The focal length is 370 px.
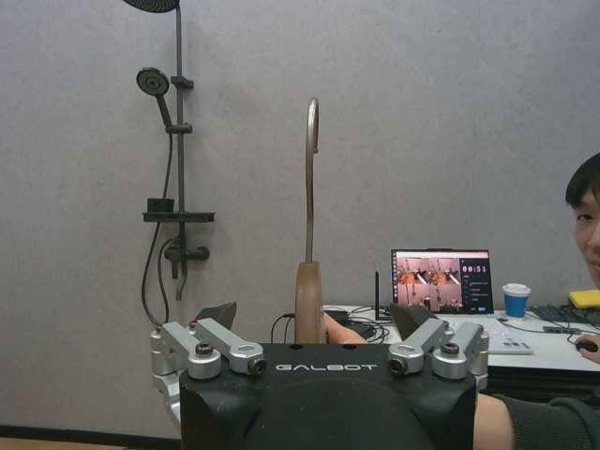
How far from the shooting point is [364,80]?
1.464 m

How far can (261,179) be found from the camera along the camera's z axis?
1553 millimetres

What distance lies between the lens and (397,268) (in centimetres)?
131.0

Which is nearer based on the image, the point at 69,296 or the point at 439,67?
the point at 439,67

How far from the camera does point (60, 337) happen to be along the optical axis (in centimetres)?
173.7

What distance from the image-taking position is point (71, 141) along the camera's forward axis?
1.649 m

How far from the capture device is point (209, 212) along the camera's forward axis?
1.595 m

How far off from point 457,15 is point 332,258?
1063 millimetres

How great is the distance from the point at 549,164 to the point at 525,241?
30.8 cm

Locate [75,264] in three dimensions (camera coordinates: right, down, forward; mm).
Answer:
(-1027, 178, 1696)

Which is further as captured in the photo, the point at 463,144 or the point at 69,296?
the point at 69,296

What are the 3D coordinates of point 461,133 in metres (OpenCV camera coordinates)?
(0.651, -0.367, 1.434)

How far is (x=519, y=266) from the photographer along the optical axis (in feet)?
4.749

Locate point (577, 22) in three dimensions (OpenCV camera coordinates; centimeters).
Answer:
(103.5, -75.1, 134.7)

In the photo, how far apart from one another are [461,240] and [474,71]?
2.160 feet

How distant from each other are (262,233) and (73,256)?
0.908 meters

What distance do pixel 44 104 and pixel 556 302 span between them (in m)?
2.347

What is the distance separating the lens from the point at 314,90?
1490 millimetres

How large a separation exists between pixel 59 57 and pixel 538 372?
2.157 meters

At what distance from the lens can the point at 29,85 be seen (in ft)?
5.427

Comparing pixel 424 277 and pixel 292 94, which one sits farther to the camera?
pixel 292 94
